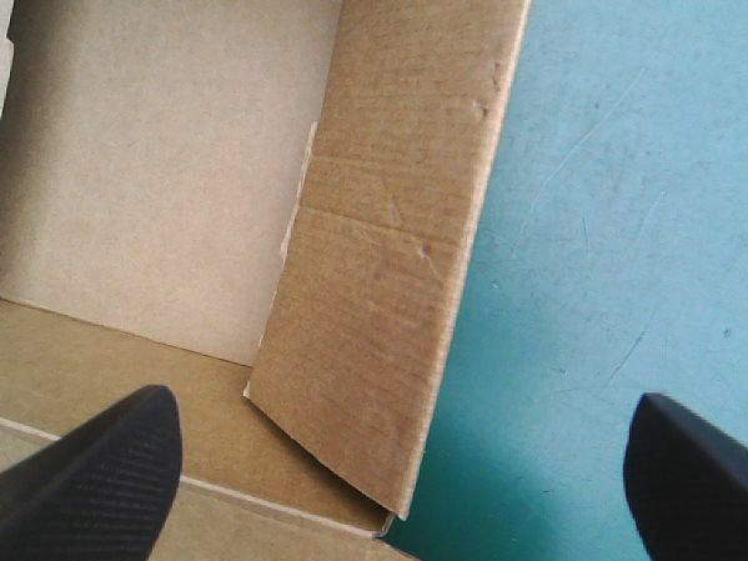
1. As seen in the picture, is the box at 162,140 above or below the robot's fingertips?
The box at 162,140 appears above the robot's fingertips in the picture.
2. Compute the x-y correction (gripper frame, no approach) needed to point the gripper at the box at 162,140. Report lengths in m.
The gripper should go 0.116 meters left and 0.026 meters up.
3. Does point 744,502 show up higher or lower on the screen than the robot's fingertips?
Point 744,502 is lower in the picture.
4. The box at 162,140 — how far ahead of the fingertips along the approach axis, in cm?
Approximately 20.0 centimeters.
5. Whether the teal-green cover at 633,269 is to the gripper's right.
yes
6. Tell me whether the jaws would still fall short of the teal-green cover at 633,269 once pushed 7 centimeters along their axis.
yes
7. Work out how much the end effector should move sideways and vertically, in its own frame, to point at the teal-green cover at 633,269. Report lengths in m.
Shift 0.105 meters right and 0.025 meters down.
